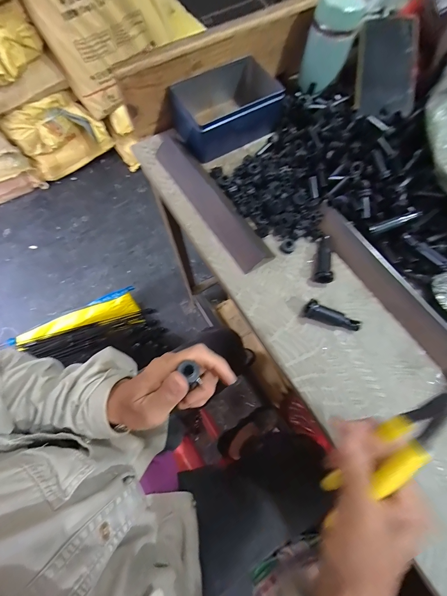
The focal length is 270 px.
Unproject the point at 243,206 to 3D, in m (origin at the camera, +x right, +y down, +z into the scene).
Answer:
(0.028, -0.126, 0.367)

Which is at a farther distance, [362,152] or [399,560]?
[362,152]

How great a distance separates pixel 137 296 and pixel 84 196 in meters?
0.70

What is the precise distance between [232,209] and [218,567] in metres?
0.53

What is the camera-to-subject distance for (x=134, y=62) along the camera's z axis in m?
0.34

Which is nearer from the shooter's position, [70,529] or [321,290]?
[70,529]

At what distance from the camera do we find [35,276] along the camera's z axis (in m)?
1.26

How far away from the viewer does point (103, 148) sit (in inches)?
56.04

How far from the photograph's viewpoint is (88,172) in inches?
58.44

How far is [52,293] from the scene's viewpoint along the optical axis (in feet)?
4.00

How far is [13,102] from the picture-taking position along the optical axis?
1.14 m

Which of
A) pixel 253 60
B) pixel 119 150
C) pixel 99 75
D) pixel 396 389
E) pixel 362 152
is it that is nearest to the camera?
pixel 396 389

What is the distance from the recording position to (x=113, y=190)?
4.752ft

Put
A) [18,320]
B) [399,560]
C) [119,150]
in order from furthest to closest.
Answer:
[119,150], [18,320], [399,560]

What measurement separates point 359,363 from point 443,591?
0.21 m

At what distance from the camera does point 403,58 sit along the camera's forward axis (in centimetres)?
39.3

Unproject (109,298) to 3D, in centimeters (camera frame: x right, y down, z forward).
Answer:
(-48.0, 0.4, 112.0)

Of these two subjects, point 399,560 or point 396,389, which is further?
point 396,389

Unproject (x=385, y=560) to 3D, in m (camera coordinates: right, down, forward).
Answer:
(0.110, 0.178, 0.181)

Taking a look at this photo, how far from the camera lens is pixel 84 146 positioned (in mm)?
1382

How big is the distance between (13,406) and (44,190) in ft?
5.17

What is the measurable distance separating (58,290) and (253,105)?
1.19 meters

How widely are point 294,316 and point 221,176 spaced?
23.0 cm
